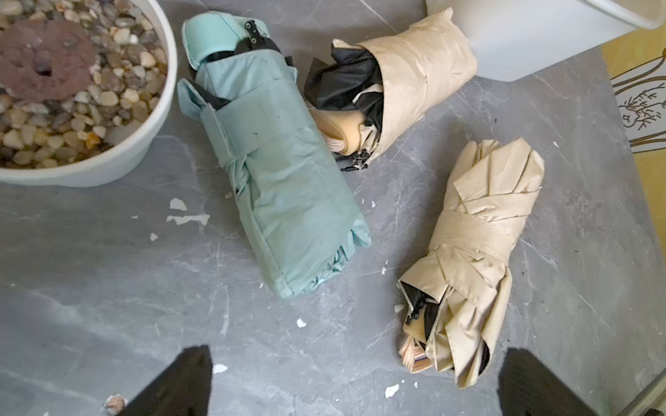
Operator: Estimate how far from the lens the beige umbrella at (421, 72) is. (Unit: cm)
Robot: 24.0 cm
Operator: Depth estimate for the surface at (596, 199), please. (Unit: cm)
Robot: 41.4 cm
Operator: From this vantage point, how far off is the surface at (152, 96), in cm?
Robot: 14.9 cm
